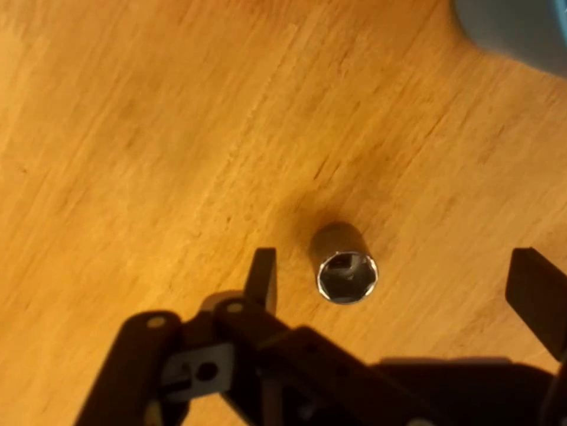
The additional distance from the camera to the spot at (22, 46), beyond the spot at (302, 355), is 3 inches.
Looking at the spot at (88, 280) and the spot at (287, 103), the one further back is the spot at (88, 280).
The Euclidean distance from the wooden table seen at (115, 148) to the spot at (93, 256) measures 2 inches.
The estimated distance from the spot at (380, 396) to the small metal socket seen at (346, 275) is 4 inches.
